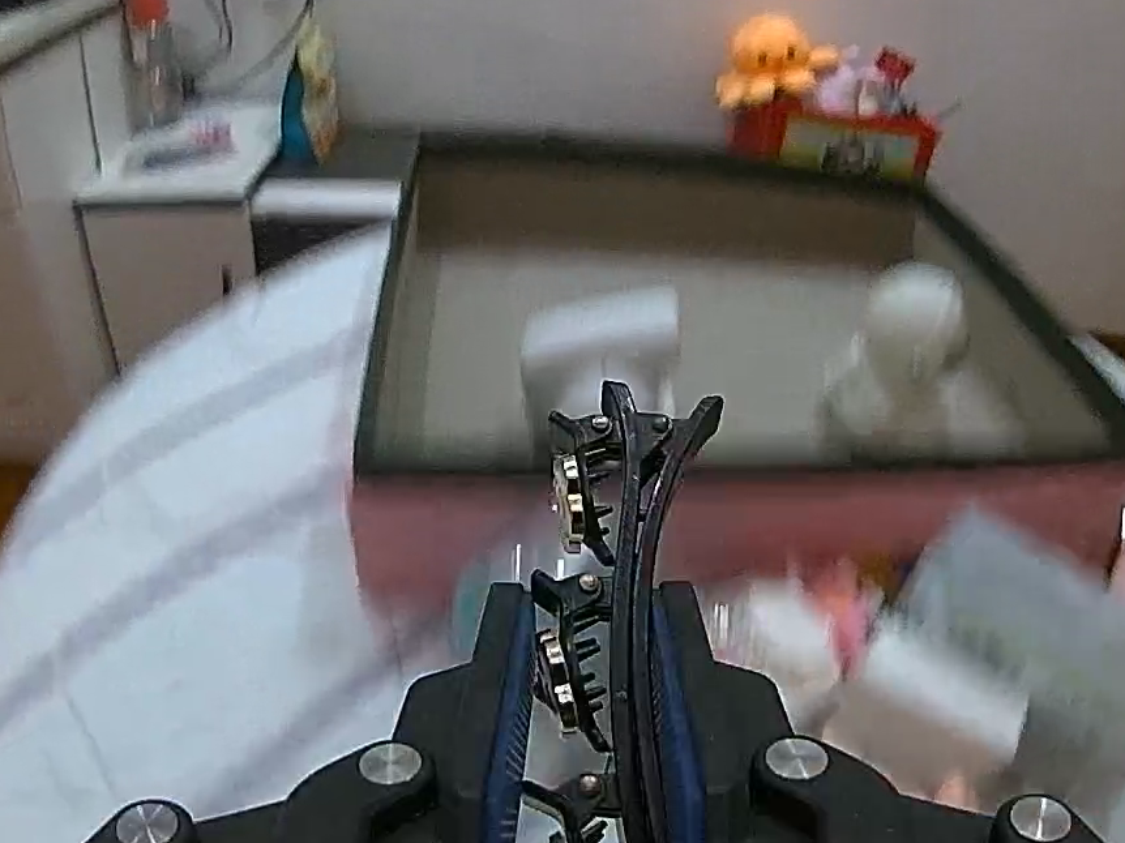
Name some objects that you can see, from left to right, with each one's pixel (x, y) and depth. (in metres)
orange octopus plush toy: [770, 55], 1.213 m
red box: [785, 129], 1.248 m
white figurine: [885, 385], 0.291 m

